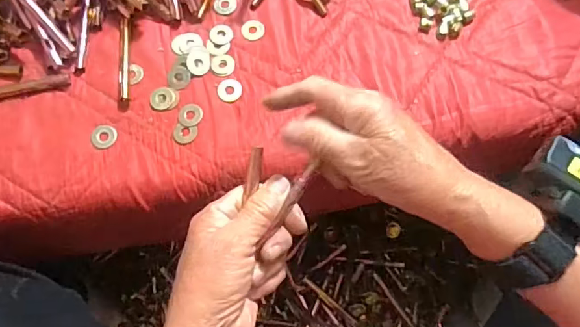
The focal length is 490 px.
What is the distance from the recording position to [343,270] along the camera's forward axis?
0.650 metres

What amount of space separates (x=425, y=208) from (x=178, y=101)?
236 millimetres

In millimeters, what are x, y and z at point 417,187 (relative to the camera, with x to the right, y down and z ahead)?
(78, 14, 302)

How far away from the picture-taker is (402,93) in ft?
1.421

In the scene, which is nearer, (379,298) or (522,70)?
(522,70)

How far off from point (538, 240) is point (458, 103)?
167mm

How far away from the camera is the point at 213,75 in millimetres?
436

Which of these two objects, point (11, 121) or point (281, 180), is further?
point (11, 121)

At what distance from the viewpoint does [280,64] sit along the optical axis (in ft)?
1.449

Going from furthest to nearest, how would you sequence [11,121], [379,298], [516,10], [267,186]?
[379,298] > [516,10] > [11,121] > [267,186]

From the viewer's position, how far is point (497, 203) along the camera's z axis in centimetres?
30.0

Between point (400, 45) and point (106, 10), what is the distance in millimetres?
278

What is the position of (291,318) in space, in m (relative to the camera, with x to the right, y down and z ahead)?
(0.002, 0.195, 0.624)

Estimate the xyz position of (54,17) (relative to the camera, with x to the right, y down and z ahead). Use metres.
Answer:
(-0.219, -0.135, 0.434)

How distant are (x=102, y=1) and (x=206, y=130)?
166mm

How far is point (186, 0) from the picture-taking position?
1.473 feet

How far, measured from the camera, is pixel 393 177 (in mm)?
303

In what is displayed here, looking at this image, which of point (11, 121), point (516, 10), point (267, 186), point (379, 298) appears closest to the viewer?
point (267, 186)

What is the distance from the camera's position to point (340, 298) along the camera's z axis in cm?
62.9

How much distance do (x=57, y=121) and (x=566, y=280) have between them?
401 mm

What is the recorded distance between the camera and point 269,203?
31.7 cm

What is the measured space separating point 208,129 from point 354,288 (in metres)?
0.320

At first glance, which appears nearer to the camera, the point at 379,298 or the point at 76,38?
the point at 76,38
